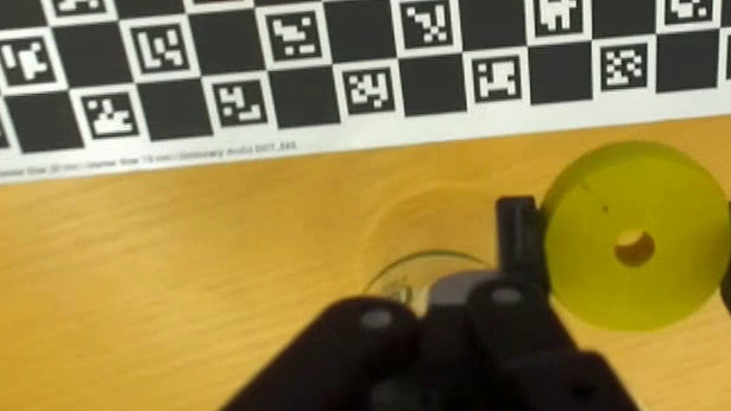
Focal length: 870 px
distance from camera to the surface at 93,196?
301 mm

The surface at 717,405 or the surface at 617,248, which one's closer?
The surface at 617,248

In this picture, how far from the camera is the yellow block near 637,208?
156 mm

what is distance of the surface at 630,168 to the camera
153 mm

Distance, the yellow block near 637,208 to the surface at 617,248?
11 mm

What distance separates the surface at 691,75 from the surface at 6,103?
210 mm

